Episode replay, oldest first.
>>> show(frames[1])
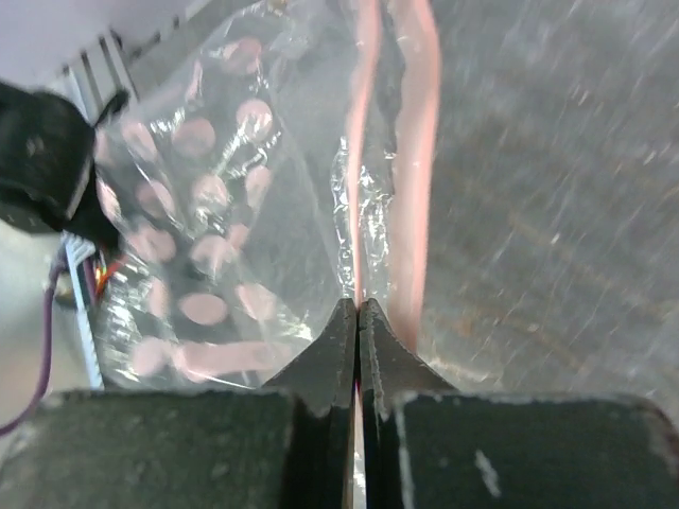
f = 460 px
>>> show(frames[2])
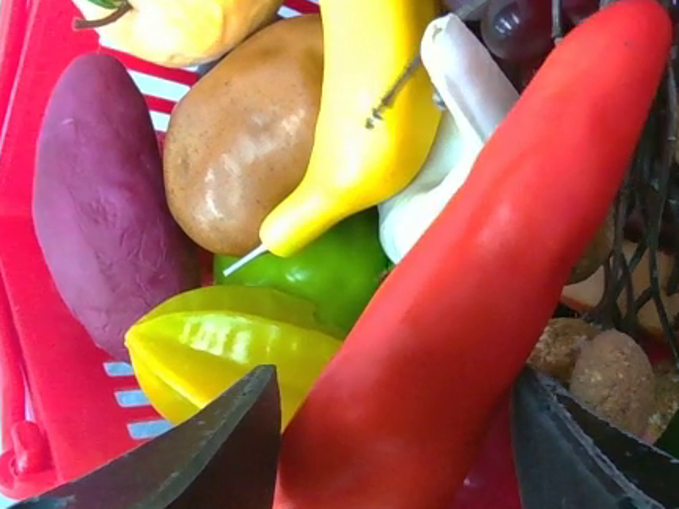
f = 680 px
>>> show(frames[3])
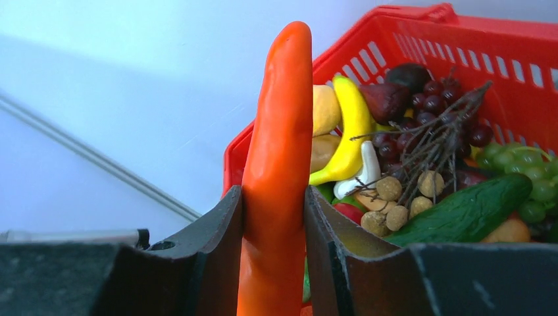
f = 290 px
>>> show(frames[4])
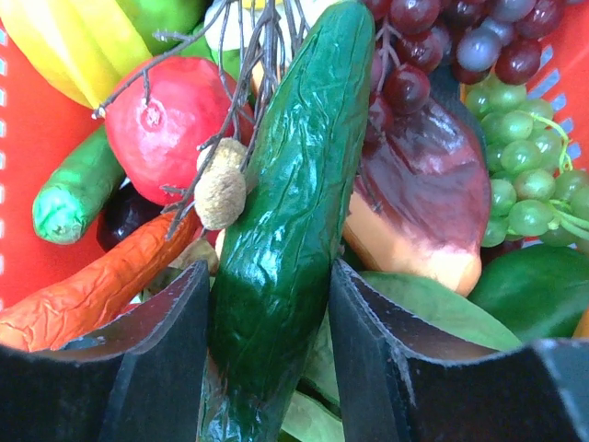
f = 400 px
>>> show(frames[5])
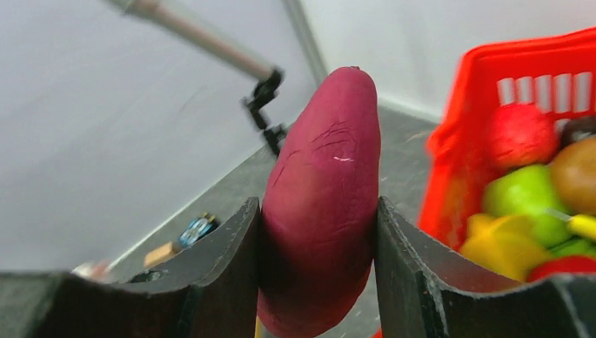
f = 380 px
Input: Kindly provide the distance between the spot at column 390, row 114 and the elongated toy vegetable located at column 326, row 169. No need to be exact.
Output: 649 mm
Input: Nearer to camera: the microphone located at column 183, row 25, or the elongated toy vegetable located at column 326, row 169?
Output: The elongated toy vegetable
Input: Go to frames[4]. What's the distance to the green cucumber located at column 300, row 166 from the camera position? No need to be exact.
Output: 124 mm
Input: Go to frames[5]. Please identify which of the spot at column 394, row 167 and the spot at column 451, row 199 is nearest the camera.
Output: The spot at column 451, row 199
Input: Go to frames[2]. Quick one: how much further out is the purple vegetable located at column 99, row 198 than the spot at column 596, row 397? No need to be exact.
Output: 99 mm
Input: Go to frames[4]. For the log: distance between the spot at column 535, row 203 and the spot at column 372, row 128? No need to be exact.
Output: 88 mm
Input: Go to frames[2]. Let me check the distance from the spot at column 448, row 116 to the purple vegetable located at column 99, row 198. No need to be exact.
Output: 119 mm
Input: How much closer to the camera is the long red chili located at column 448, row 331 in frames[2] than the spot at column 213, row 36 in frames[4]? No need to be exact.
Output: 71 mm
